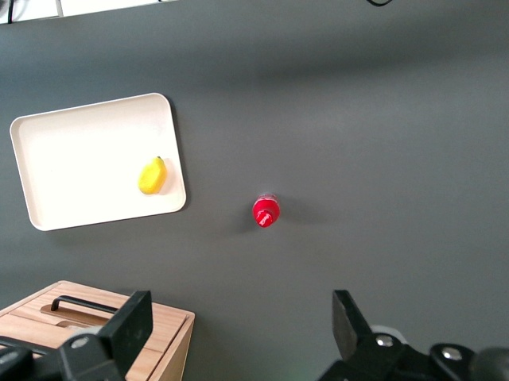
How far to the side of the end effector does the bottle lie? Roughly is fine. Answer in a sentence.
With respect to the gripper tips, the lateral displacement of the bottle is 0.02 m to the right.
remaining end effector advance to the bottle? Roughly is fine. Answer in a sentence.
Projected onto the approach axis, the distance from the fingertips to the bottle comes to 0.41 m.
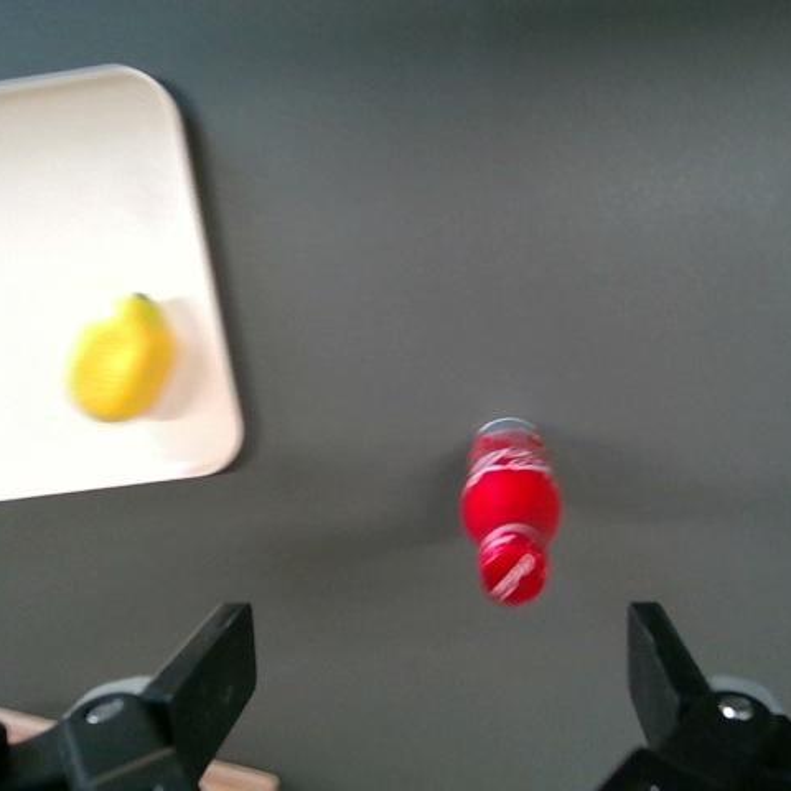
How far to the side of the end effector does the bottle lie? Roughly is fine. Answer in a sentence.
With respect to the gripper tips, the lateral displacement of the bottle is 0.03 m to the right.
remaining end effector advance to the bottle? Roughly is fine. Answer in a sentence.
Projected onto the approach axis, the distance from the fingertips to the bottle comes to 0.13 m.
